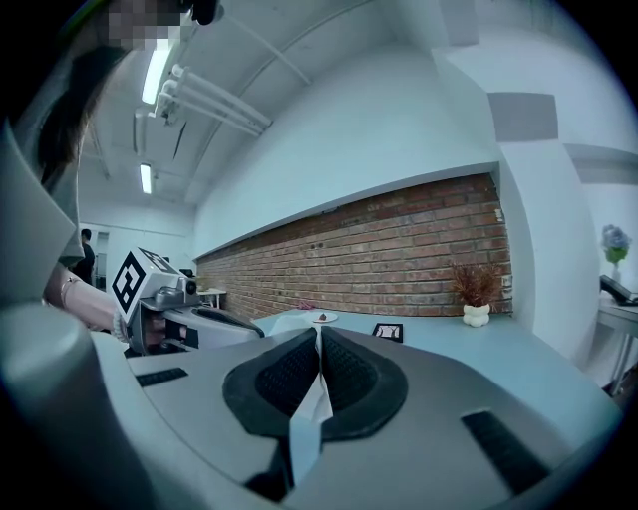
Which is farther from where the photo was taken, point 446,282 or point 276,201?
point 276,201

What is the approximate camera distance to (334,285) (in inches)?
37.63

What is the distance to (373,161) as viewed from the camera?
2.346 ft

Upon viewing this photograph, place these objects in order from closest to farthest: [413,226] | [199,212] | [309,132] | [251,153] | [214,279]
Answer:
[413,226] → [309,132] → [251,153] → [214,279] → [199,212]

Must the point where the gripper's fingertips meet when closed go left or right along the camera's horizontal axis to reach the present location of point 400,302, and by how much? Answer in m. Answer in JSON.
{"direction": "right", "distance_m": 0.418}

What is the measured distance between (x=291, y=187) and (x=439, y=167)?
3.121 feet

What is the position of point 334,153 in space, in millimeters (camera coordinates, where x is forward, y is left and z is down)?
(869, -87, -649)

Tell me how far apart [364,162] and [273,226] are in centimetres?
87.3

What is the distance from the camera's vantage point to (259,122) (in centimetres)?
141.7

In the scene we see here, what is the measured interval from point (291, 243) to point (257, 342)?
1.18 m

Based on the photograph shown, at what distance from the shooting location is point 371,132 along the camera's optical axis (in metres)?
0.72

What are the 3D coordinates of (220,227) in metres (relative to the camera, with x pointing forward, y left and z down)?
(1.996, 1.499, -0.393)

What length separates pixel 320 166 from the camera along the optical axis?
92.9 cm

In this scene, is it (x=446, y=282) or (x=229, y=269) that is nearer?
(x=446, y=282)

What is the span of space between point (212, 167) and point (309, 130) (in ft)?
8.60

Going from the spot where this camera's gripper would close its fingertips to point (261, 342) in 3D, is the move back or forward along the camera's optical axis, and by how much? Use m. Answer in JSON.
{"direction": "back", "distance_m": 0.028}

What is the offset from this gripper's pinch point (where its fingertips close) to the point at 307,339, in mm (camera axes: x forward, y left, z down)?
(-15, 2, 4)

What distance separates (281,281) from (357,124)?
1.31 m

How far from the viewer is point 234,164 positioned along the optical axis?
197.2 cm

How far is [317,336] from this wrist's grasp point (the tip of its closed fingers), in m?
0.01

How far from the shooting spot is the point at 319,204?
0.91 meters

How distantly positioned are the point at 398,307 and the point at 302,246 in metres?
0.78

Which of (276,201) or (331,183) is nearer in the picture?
(331,183)

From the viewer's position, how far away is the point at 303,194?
39.44 inches

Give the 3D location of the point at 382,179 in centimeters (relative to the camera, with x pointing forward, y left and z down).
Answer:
(68.4, -30.9, -37.4)

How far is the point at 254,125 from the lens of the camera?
56.28 inches

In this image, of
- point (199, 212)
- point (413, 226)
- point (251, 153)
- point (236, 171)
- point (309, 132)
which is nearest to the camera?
point (413, 226)
